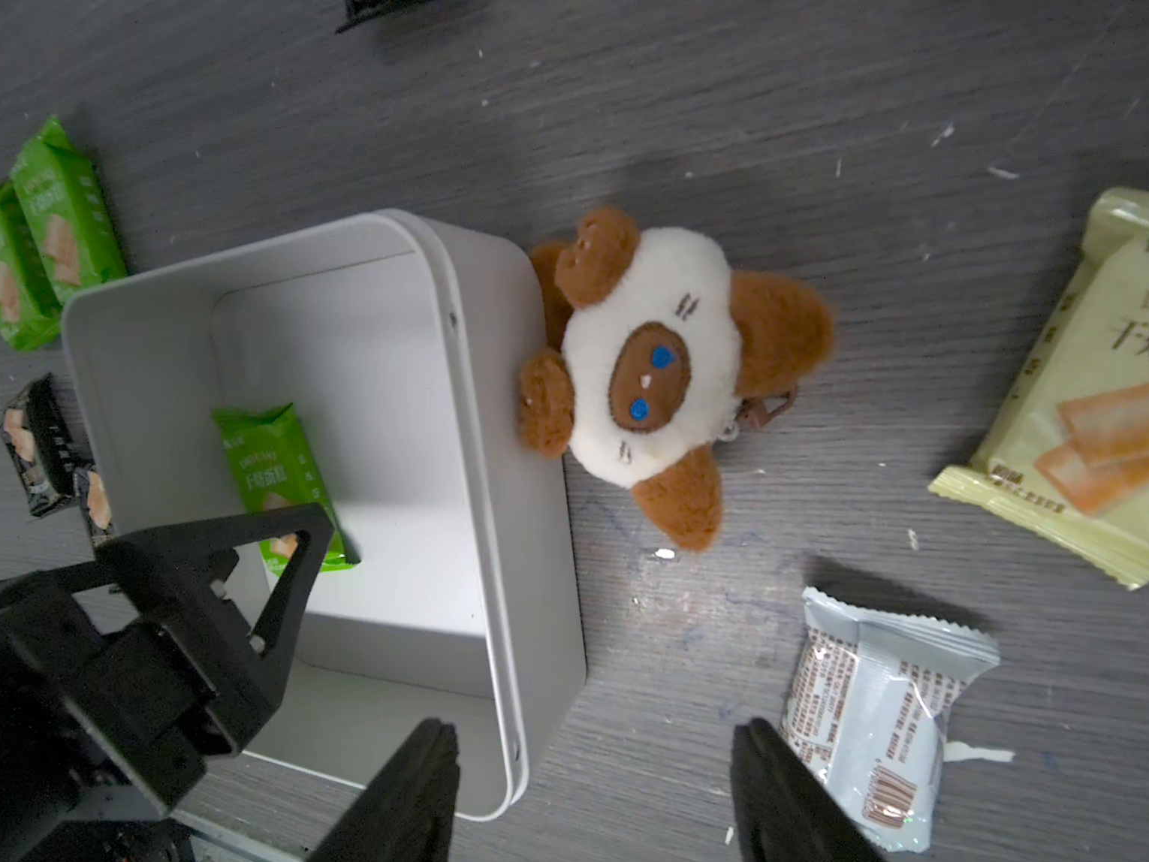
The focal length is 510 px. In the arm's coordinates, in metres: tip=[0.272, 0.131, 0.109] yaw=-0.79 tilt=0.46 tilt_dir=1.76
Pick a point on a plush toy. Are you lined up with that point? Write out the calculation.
Plush toy: at (677, 336)
Spot straight below the gripper: (717, 545)
Gap right in the picture ≈ -0.006 m
Gap up in the picture ≈ 0.069 m
Picture right, in the arm's axes = (cos(yaw), sin(yaw)) = (cos(-0.79), sin(-0.79)) = (0.704, -0.710)
Picture up, in the arm's axes = (-sin(yaw), cos(yaw)) = (0.710, 0.704)
Move = gap right × picture right + gap up × picture up = -0.006 × (0.704, -0.710) + 0.069 × (0.710, 0.704) = (0.045, 0.053) m
Target = tip + move = (0.272, 0.131) + (0.045, 0.053) = (0.317, 0.184) m
Length of the move = √(0.045² + 0.053²) = 0.070 m
Lined up (within 0.02 m)? 0.070 ≥ 0.02, so no
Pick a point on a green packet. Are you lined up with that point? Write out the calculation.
Green packet: at (266, 445)
Spot straight below the gripper: (717, 545)
Gap right in the picture ≈ -0.199 m
Gap up in the picture ≈ 0.024 m
Picture right, in the arm's axes = (cos(yaw), sin(yaw)) = (cos(-0.79), sin(-0.79)) = (0.704, -0.710)
Picture up, in the arm's axes = (-sin(yaw), cos(yaw)) = (0.710, 0.704)
Move = gap right × picture right + gap up × picture up = -0.199 × (0.704, -0.710) + 0.024 × (0.710, 0.704) = (-0.123, 0.158) m
Target = tip + move = (0.272, 0.131) + (-0.123, 0.158) = (0.149, 0.289) m
Length of the move = √((-0.123)² + 0.158²) = 0.200 m
Lined up (within 0.02 m)? 0.200 ≥ 0.02, so no
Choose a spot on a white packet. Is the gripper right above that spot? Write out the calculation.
White packet: at (887, 667)
Spot straight below the gripper: (717, 545)
Gap right in the picture ≈ 0.057 m
Gap up in the picture ≈ -0.024 m
Picture right, in the arm's axes = (cos(yaw), sin(yaw)) = (cos(-0.79), sin(-0.79)) = (0.704, -0.710)
Picture up, in the arm's axes = (-sin(yaw), cos(yaw)) = (0.710, 0.704)
Move = gap right × picture right + gap up × picture up = 0.057 × (0.704, -0.710) + (-0.024) × (0.710, 0.704) = (0.023, -0.057) m
Target = tip + move = (0.272, 0.131) + (0.023, -0.057) = (0.295, 0.074) m
Length of the move = √(0.023² + (-0.057)²) = 0.061 m
Lined up (within 0.02 m)? 0.061 ≥ 0.02, so no
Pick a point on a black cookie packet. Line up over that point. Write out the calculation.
Black cookie packet: at (31, 426)
Spot straight below the gripper: (717, 545)
Gap right in the picture ≈ -0.405 m
Gap up in the picture ≈ 0.019 m
Picture right, in the arm's axes = (cos(yaw), sin(yaw)) = (cos(-0.79), sin(-0.79)) = (0.704, -0.710)
Picture up, in the arm's axes = (-sin(yaw), cos(yaw)) = (0.710, 0.704)
Move = gap right × picture right + gap up × picture up = -0.405 × (0.704, -0.710) + 0.019 × (0.710, 0.704) = (-0.272, 0.301) m
Target = tip + move = (0.272, 0.131) + (-0.272, 0.301) = (0.000, 0.432) m
Length of the move = √((-0.272)² + 0.301²) = 0.406 m
Already lined up (within 0.02 m)? 0.406 ≥ 0.02, so no
